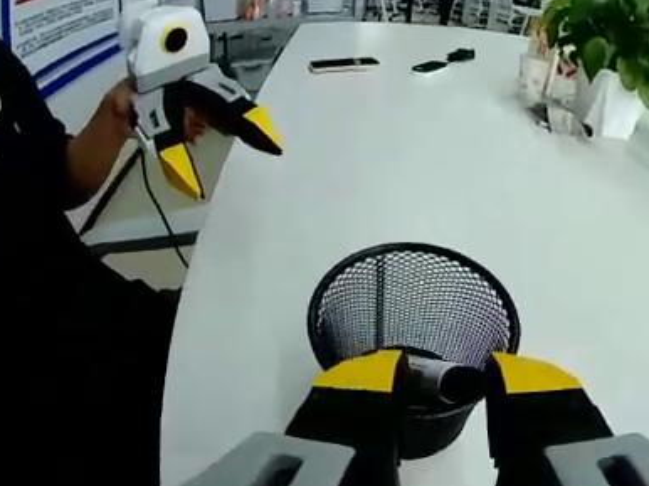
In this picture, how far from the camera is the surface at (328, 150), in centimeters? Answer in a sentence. The surface at (328, 150) is at a depth of 45.0 centimeters.
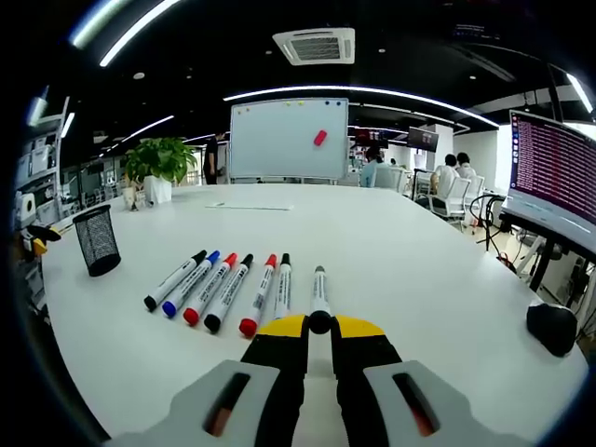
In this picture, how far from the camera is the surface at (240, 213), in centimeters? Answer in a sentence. The surface at (240, 213) is at a depth of 49.5 centimeters.
